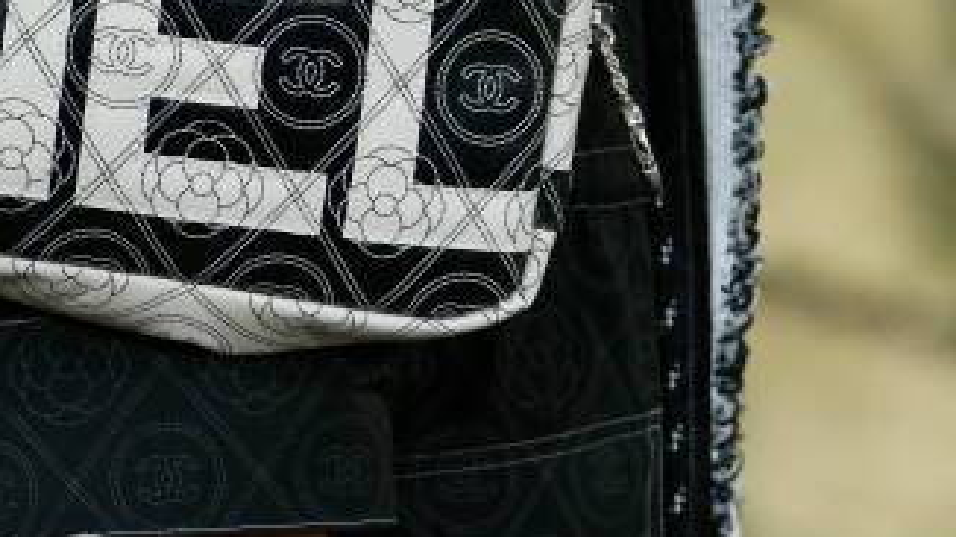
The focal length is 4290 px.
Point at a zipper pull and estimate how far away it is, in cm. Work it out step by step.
Pixel: (626, 98)
Opposite edges: (599, 1), (661, 203)
Apparent size = √((661 − 599)² + (203 − 1)²) = 211 px
True size ≈ 7.1 cm
Distance from the camera = focal length × true size ÷ apparent size = 4290 × 7.1 ÷ 211 = 144.4 cm
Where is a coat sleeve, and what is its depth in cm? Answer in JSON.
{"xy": [139, 438], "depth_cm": 131.4}
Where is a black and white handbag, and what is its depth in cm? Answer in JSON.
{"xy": [209, 42], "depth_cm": 128.6}
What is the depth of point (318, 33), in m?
1.29
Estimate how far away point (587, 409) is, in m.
1.47
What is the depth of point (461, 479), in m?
1.44
